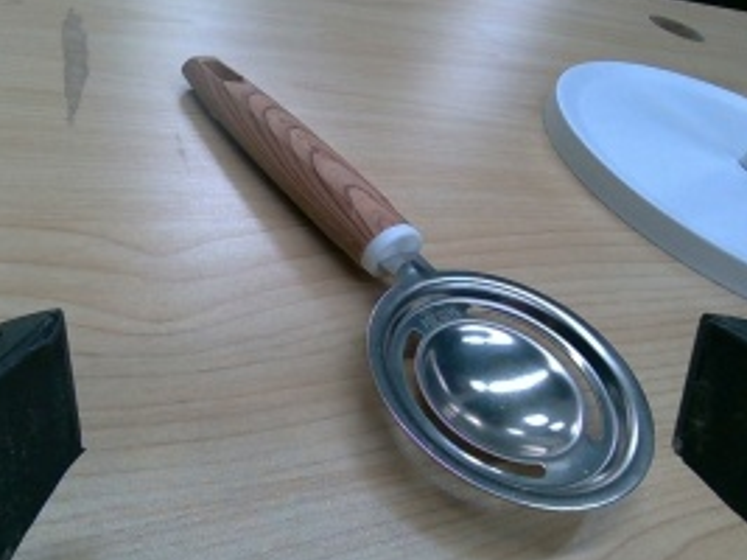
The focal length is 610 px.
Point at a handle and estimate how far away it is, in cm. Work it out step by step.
Pixel: (337, 197)
Edges: (278, 182), (319, 140)
Span in pixels = sqrt((319 - 278)**2 + (182 - 140)**2) = 59 px
Actual span ~ 1.8 cm
Distance from the camera = focal length * actual span / span in pixels = 610 * 1.8 / 59 = 18.6 cm
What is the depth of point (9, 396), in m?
0.071
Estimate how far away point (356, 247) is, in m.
0.173
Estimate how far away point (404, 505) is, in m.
0.133
